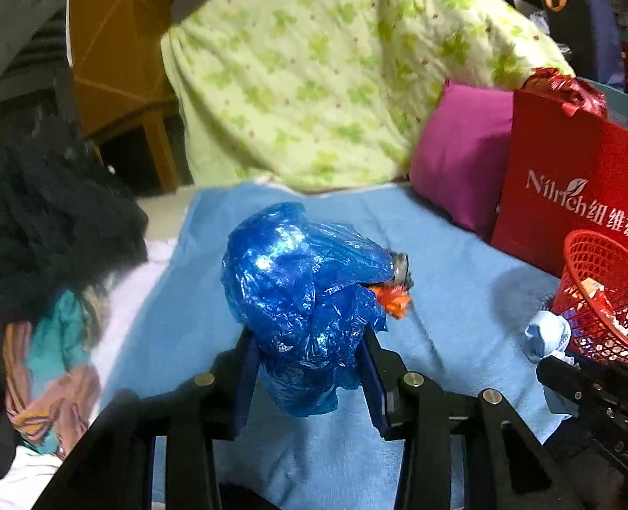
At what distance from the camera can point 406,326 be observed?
369 mm

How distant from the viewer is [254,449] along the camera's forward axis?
0.252 m

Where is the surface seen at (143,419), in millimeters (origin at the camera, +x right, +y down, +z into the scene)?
(-51, 49, 58)

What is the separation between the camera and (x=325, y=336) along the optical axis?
0.103 metres

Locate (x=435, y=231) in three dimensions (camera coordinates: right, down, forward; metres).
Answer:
(0.271, -0.052, 0.565)

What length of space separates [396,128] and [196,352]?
0.974m

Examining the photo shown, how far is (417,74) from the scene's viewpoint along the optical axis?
71.4 cm

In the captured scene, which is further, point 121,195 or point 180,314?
point 121,195

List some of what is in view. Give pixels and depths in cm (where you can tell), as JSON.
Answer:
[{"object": "red paper bag", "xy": [571, 185]}, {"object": "blue towel", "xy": [448, 309], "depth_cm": 38.1}, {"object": "green patterned quilt", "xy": [328, 69], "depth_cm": 87.3}, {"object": "magenta pillow", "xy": [461, 162], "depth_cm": 51.5}, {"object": "crumpled blue plastic bag", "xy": [301, 291], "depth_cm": 10.5}]

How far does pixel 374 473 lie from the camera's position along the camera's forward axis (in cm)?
21.1

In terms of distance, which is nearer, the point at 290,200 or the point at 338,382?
the point at 338,382

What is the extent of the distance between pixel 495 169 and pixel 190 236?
2.462 feet

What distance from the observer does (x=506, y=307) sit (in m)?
0.357

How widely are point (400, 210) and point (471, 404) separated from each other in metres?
0.655

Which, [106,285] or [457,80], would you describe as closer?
[106,285]

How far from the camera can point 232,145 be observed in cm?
96.0

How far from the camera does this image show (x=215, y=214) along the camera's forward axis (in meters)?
0.709

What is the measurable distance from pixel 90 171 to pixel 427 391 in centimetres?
110.9
